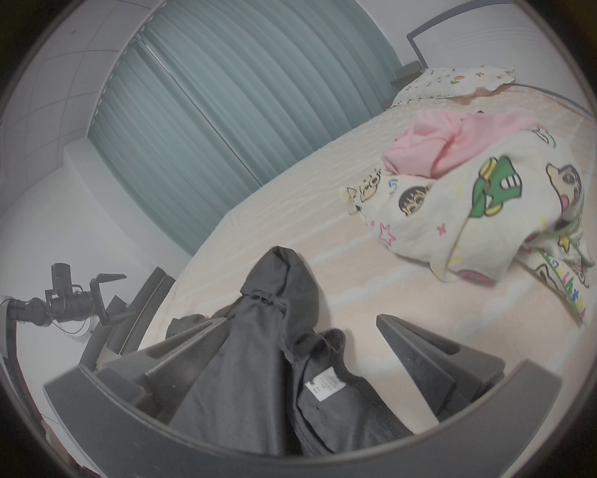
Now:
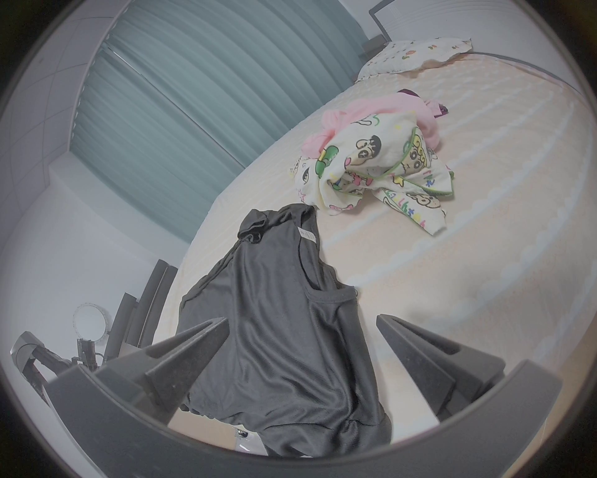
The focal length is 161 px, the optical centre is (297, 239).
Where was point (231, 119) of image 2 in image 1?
[254, 132]
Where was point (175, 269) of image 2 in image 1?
[172, 280]
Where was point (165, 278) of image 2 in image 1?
[160, 288]
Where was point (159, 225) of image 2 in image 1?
[164, 231]
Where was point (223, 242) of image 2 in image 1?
[227, 275]
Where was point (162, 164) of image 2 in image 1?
[175, 169]
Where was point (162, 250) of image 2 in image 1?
[162, 258]
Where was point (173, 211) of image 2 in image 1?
[180, 220]
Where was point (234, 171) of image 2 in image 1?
[250, 188]
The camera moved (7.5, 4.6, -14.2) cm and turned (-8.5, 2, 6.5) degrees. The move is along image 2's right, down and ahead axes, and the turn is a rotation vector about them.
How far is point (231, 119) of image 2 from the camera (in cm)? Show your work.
Match in image 1: (254, 132)
Lens distortion: too large to triangulate
Estimated depth ≈ 120.8 cm
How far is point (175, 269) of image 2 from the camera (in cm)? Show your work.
Match in image 1: (172, 280)
Lens distortion: too large to triangulate
Estimated depth ≈ 196.7 cm
